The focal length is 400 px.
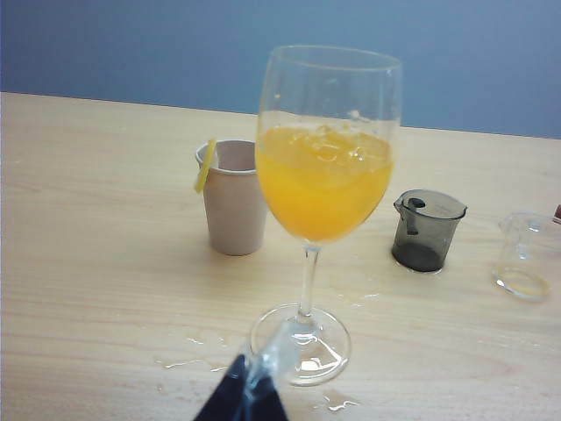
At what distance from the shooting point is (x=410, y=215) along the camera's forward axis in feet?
1.173

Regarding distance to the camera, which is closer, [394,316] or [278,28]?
[394,316]

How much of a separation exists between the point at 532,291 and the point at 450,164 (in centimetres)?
30.0

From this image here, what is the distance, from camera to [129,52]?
0.736 m

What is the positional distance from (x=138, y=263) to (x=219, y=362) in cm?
13.5

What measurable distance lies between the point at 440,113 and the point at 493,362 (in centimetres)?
57.9

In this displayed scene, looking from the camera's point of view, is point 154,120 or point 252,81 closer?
point 154,120

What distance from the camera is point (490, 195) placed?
0.536 meters

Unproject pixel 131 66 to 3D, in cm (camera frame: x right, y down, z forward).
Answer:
(-29.4, -27.2, 74.9)

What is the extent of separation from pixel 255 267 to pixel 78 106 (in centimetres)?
57.2

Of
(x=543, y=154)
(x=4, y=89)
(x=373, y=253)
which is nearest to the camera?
(x=373, y=253)

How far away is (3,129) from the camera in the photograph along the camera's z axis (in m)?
0.614

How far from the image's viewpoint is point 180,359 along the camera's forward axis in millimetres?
273

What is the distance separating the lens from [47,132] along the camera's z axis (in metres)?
0.616

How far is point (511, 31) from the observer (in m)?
0.684

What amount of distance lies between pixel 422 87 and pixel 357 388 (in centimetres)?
62.6

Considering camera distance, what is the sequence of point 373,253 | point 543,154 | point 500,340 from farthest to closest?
point 543,154 > point 373,253 > point 500,340

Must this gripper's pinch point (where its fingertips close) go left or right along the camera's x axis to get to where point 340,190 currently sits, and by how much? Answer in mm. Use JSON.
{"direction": "right", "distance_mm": 35}

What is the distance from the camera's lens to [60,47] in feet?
2.409

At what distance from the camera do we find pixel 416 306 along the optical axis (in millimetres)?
336

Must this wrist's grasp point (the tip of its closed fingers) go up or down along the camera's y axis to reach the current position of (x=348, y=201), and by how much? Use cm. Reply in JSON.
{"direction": "up", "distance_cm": 4.3}

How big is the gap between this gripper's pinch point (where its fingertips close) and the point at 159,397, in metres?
0.185

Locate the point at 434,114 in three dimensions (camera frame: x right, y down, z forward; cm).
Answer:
(28.1, -18.7, 76.8)

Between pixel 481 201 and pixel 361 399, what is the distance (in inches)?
14.19

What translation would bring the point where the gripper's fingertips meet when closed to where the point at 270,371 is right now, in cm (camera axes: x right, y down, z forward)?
(-0.3, 7.0, 17.6)

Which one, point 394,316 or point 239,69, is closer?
point 394,316

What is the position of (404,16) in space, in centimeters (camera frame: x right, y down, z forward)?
(19.8, -33.2, 68.0)
